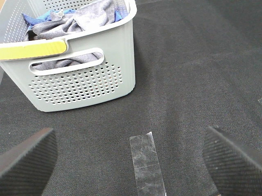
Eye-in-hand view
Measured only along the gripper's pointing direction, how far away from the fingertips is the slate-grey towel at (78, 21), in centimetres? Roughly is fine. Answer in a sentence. Measured along the approach axis, the fingertips are short of the slate-grey towel at (78, 21) by 41 cm.
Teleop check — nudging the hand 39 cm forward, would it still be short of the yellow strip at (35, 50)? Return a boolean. false
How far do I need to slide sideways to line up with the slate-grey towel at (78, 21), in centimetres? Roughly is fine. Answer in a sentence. Compared with the fingertips, the slate-grey towel at (78, 21) sits off to the side by 12 cm left.
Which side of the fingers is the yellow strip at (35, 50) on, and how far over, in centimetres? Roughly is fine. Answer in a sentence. The lateral shift required before the jaws line up with the yellow strip at (35, 50) is 14 cm left.
